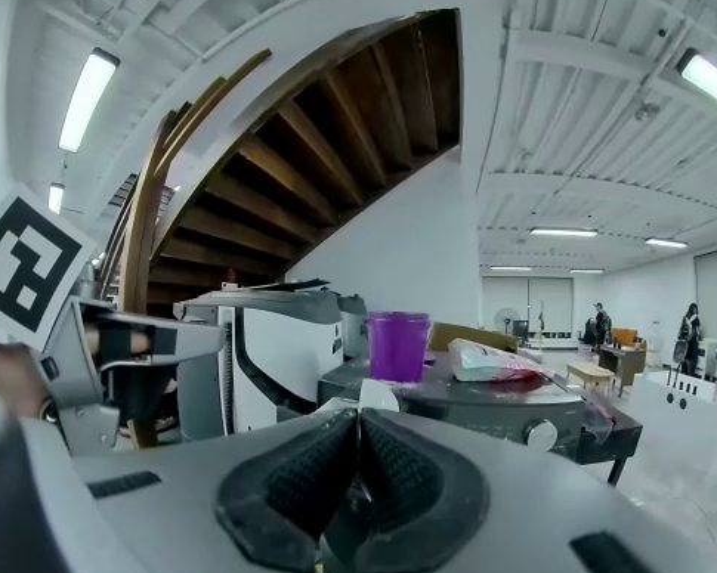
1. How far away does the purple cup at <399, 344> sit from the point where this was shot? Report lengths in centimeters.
approximately 50.8 cm
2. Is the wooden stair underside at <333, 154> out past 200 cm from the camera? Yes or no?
no
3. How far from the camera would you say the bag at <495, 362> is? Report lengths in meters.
approximately 0.478 m
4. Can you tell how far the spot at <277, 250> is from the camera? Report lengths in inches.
approximately 76.4 in
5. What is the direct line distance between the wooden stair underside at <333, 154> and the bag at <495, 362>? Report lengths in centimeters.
approximately 151.4 cm
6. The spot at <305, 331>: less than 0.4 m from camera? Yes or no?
no
